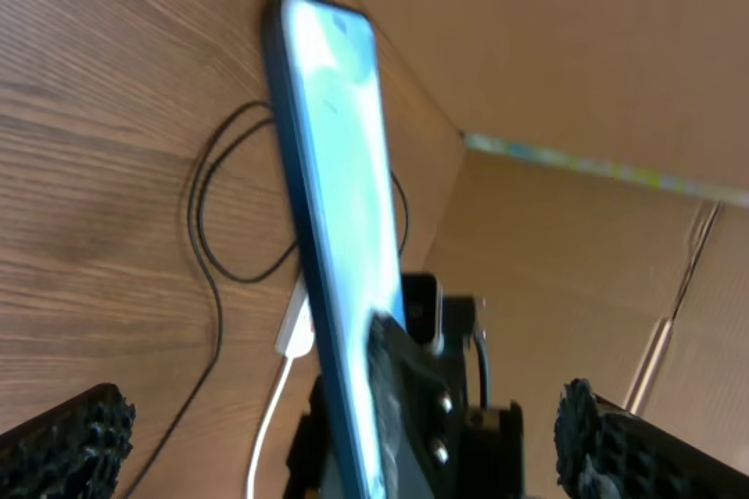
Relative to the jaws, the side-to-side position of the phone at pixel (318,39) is 7 mm left.
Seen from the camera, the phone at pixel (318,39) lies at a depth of 105 mm.
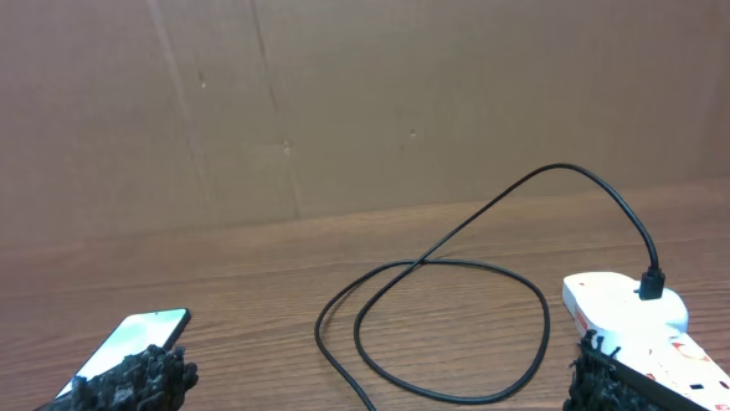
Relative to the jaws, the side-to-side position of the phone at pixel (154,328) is 241 mm left.
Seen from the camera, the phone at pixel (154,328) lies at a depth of 422 mm.
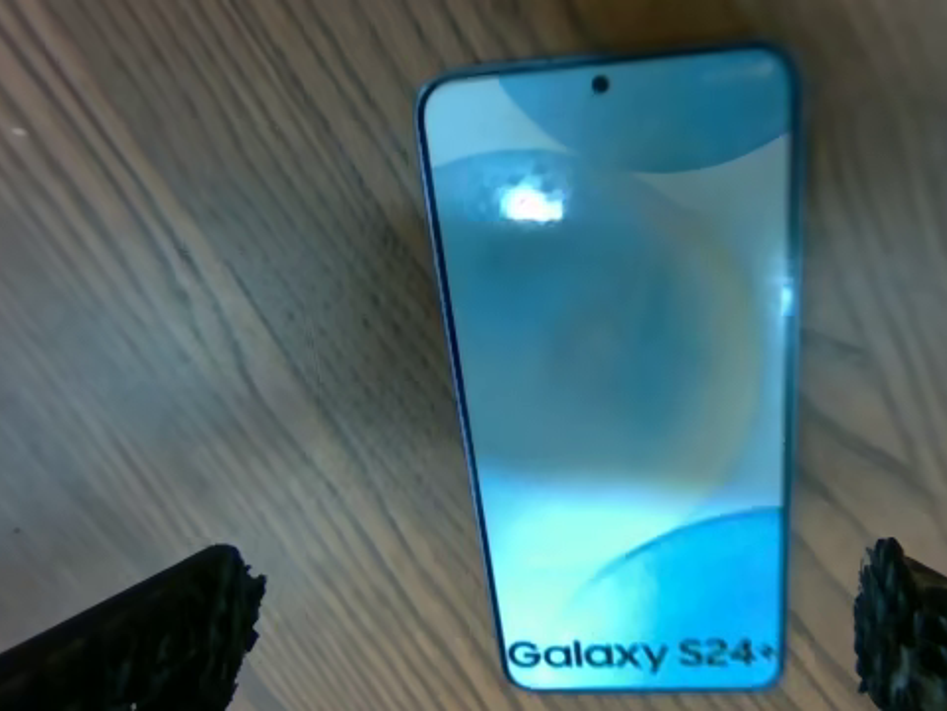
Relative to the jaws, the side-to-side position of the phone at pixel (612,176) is 10 mm right.
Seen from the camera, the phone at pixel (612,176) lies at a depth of 130 mm.
